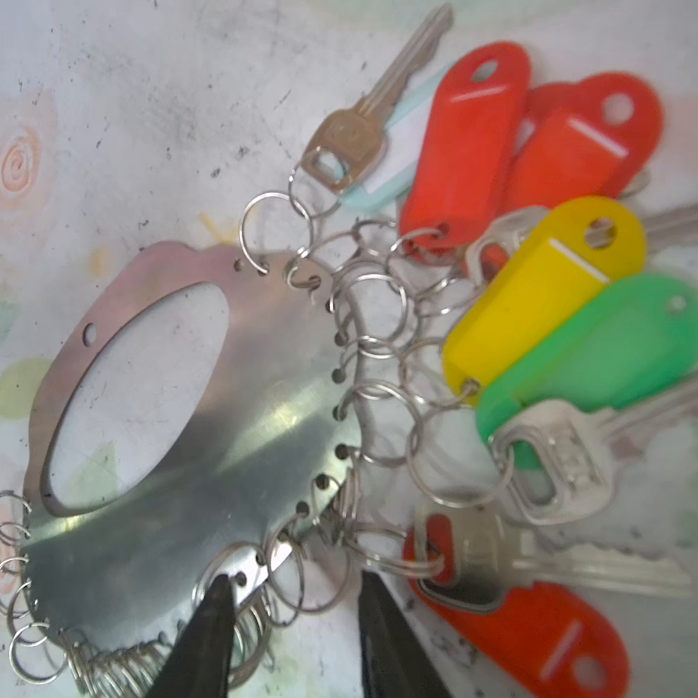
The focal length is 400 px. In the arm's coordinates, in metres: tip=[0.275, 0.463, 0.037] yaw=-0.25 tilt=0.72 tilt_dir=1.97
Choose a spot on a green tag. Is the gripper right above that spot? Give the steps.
Green tag: pixel (631, 343)
Where the gripper would land: (325, 563)
Offset right in the picture ≈ 0.071 m
Offset up in the picture ≈ 0.054 m
Picture right, in the arm's axes = (cos(yaw), sin(yaw)) = (cos(-0.25), sin(-0.25)) = (0.969, -0.247)
Picture up, in the arm's axes = (-sin(yaw), cos(yaw)) = (0.247, 0.969)
Move = offset right × picture right + offset up × picture up = 0.071 × (0.969, -0.247) + 0.054 × (0.247, 0.969) = (0.082, 0.035) m
New position = tip + move = (0.275, 0.463) + (0.082, 0.035) = (0.357, 0.498) m
Distance to move = √(0.082² + 0.035²) = 0.089 m
Lined up (within 0.02 m)? 0.089 ≥ 0.02, so no
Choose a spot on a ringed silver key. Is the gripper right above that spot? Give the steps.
Ringed silver key: pixel (501, 558)
Where the gripper would land: (325, 563)
Offset right in the picture ≈ 0.045 m
Offset up in the picture ≈ 0.008 m
Picture right, in the arm's axes = (cos(yaw), sin(yaw)) = (cos(-0.25), sin(-0.25)) = (0.969, -0.247)
Picture up, in the arm's axes = (-sin(yaw), cos(yaw)) = (0.247, 0.969)
Move = offset right × picture right + offset up × picture up = 0.045 × (0.969, -0.247) + 0.008 × (0.247, 0.969) = (0.046, -0.003) m
New position = tip + move = (0.275, 0.463) + (0.046, -0.003) = (0.321, 0.460) m
Distance to move = √(0.046² + (-0.003)²) = 0.046 m
Lined up (within 0.02 m)? 0.046 ≥ 0.02, so no
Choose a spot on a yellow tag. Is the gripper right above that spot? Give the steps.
Yellow tag: pixel (556, 272)
Where the gripper would land: (325, 563)
Offset right in the picture ≈ 0.058 m
Offset up in the picture ≈ 0.069 m
Picture right, in the arm's axes = (cos(yaw), sin(yaw)) = (cos(-0.25), sin(-0.25)) = (0.969, -0.247)
Picture up, in the arm's axes = (-sin(yaw), cos(yaw)) = (0.247, 0.969)
Move = offset right × picture right + offset up × picture up = 0.058 × (0.969, -0.247) + 0.069 × (0.247, 0.969) = (0.073, 0.053) m
New position = tip + move = (0.275, 0.463) + (0.073, 0.053) = (0.348, 0.516) m
Distance to move = √(0.073² + 0.053²) = 0.090 m
Lined up (within 0.02 m)? 0.090 ≥ 0.02, so no
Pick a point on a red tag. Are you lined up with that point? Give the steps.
Red tag: pixel (481, 94)
Where the gripper would land: (325, 563)
Offset right in the picture ≈ 0.045 m
Offset up in the picture ≈ 0.111 m
Picture right, in the arm's axes = (cos(yaw), sin(yaw)) = (cos(-0.25), sin(-0.25)) = (0.969, -0.247)
Picture up, in the arm's axes = (-sin(yaw), cos(yaw)) = (0.247, 0.969)
Move = offset right × picture right + offset up × picture up = 0.045 × (0.969, -0.247) + 0.111 × (0.247, 0.969) = (0.071, 0.096) m
New position = tip + move = (0.275, 0.463) + (0.071, 0.096) = (0.346, 0.559) m
Distance to move = √(0.071² + 0.096²) = 0.119 m
Lined up (within 0.02 m)? 0.119 ≥ 0.02, so no
